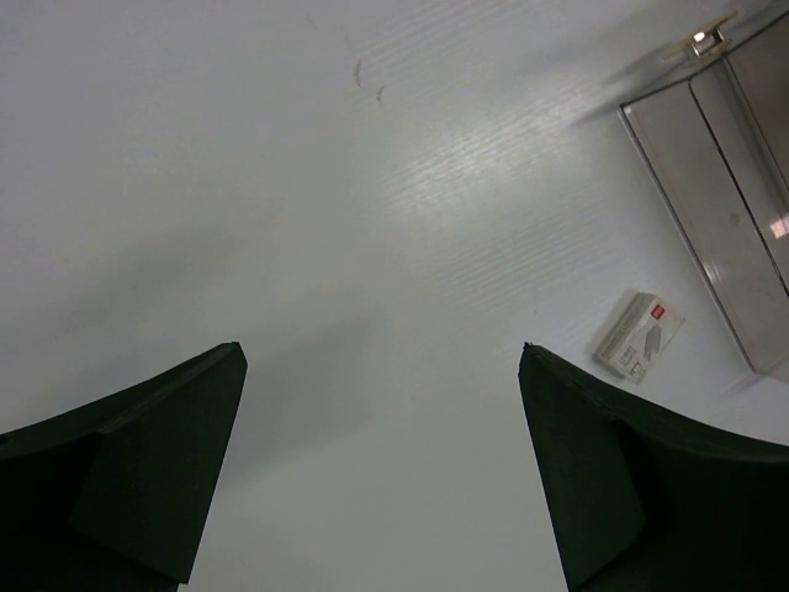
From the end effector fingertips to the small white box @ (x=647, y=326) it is 240 mm.
